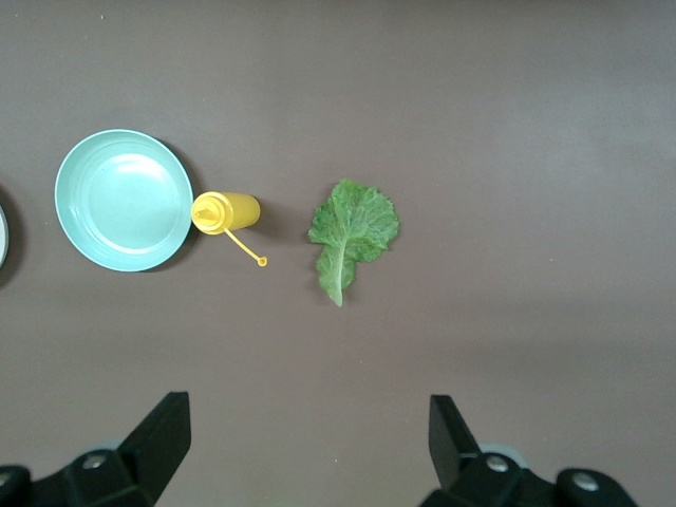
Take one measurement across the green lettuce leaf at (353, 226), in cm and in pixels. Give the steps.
Physical size: about 14.2 cm
Opposite edges: (317, 271), (380, 193)
Size in the image = sqrt((380 - 317)^2 + (271 - 193)^2) = 100 px
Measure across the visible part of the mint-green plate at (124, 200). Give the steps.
Physical size: about 20.0 cm
Opposite edges: (117, 270), (129, 130)
Size in the image = sqrt((129 - 117)^2 + (270 - 130)^2) = 141 px
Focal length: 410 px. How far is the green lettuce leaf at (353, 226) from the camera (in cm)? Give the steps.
Depth = focal length * physical size / size in the image = 410 * 14.2 / 100 = 58.2 cm
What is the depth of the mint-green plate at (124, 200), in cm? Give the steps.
Depth = focal length * physical size / size in the image = 410 * 20.0 / 141 = 58.2 cm
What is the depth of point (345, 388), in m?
0.627
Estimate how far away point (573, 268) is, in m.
0.587
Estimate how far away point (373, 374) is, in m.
0.622
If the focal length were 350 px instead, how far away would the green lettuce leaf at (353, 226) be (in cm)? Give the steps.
Depth = focal length * physical size / size in the image = 350 * 14.2 / 100 = 49.7 cm
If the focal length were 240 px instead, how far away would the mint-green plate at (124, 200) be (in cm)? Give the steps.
Depth = focal length * physical size / size in the image = 240 * 20.0 / 141 = 34.0 cm
